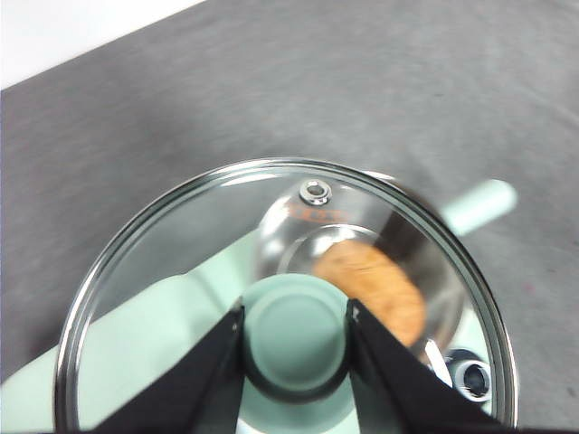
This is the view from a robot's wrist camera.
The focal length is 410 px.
As far as I can tell, the potato at column 375, row 287 is 17 cm from the camera.
Seen from the camera, of the spot at pixel column 194, row 127 and the spot at pixel column 298, row 285 the further one is the spot at pixel column 194, row 127.
In terms of distance to the camera, between the spot at pixel column 173, row 353 and the spot at pixel column 327, row 285 the larger belongs to the spot at pixel column 173, row 353.
As far as I can tell, the spot at pixel column 255, row 185 is 17 cm from the camera.
Between the spot at pixel column 504, row 180 and the spot at pixel column 421, row 246, the greater distance from the camera belongs to the spot at pixel column 504, row 180.
The real-world distance between the spot at pixel column 504, row 180 and the potato at column 375, row 287 is approximately 40 cm.
